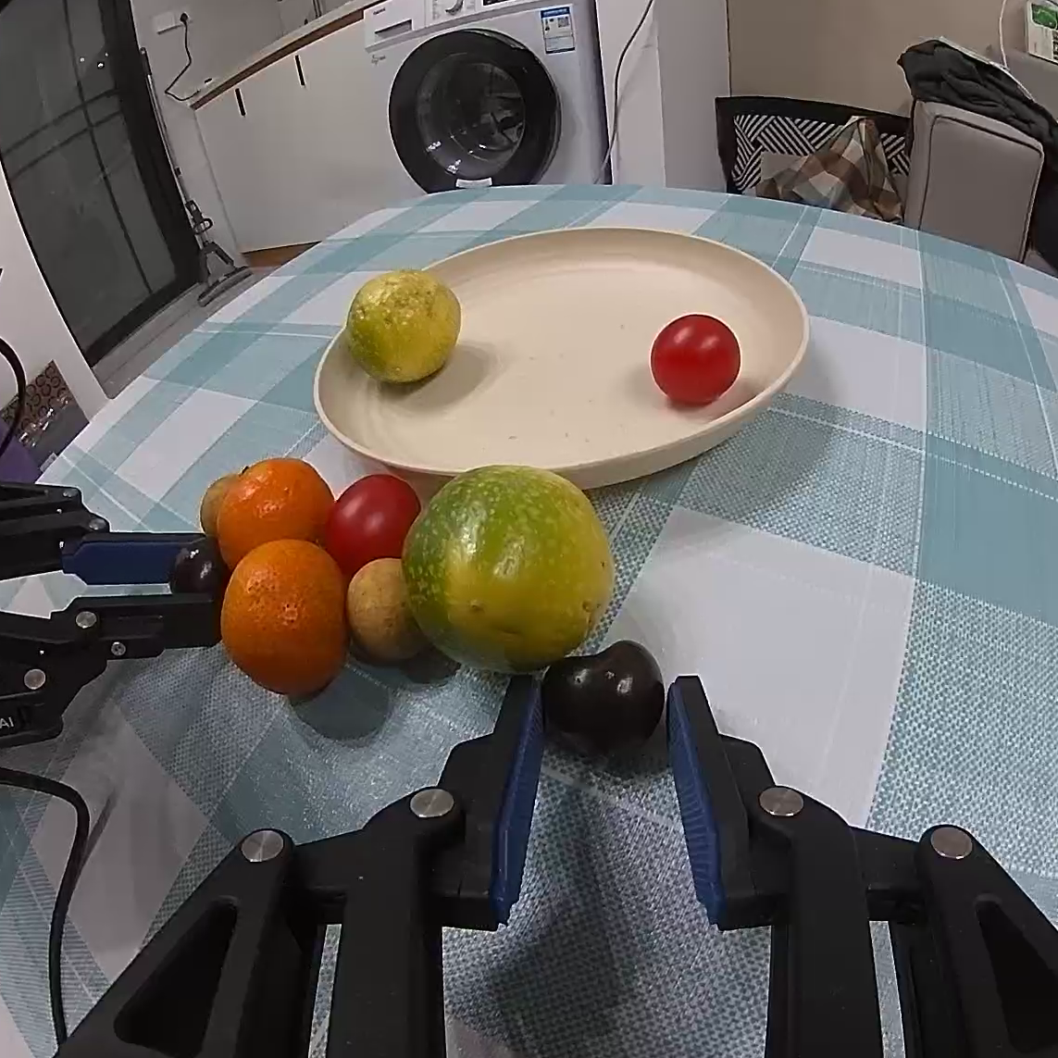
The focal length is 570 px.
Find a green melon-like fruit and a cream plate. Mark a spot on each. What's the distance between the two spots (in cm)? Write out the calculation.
Green melon-like fruit: pixel (509, 566), depth ≈ 10.6 cm
Cream plate: pixel (544, 379), depth ≈ 21.7 cm
Gap across the image ≈ 7.3 cm
Depth gap = 21.7 − 10.6 = 11.1 cm
Total distance = √(gap across the image² + depth gap²) = √(7.3² + 11.1²) = 13.3 cm
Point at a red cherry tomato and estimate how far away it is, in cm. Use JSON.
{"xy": [694, 354], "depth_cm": 17.9}
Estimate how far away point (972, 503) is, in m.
0.164
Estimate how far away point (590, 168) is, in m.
1.027
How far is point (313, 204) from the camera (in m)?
1.462
